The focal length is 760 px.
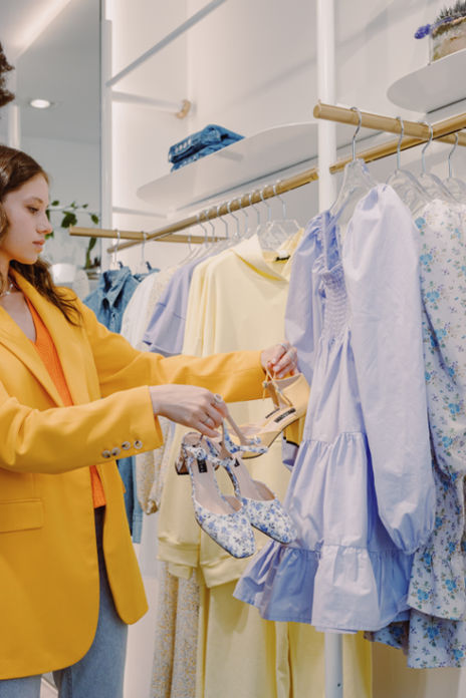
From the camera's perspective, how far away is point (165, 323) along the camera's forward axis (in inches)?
89.6

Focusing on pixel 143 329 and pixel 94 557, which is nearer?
pixel 94 557

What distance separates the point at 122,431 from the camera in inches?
52.9

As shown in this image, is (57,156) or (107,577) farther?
(57,156)

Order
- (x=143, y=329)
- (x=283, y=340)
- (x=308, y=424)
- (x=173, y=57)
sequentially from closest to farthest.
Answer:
(x=308, y=424), (x=283, y=340), (x=143, y=329), (x=173, y=57)

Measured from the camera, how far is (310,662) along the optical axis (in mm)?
1889

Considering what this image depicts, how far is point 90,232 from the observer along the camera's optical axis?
2850mm

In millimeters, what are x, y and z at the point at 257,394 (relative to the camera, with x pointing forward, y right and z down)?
(1749, 56, 105)

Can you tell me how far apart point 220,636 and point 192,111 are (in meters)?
2.31

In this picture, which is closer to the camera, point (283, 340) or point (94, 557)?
point (94, 557)

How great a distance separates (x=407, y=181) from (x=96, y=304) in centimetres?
157

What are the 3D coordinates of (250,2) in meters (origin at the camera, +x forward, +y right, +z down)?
(2.95, 0.07, -1.34)

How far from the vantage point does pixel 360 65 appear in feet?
7.84

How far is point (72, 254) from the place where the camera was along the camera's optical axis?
376 centimetres

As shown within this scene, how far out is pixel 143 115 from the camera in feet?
11.9

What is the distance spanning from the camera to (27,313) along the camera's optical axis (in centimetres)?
162

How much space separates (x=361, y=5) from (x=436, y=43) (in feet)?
2.11

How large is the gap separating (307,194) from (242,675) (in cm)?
153

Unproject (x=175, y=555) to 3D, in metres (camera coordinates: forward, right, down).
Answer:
(1.96, -0.15, 0.53)

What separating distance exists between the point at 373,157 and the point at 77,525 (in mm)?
1014

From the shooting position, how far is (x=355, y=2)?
2.41 metres

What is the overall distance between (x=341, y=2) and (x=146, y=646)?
7.95 ft

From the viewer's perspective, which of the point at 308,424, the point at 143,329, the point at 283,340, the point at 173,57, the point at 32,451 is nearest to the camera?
the point at 32,451
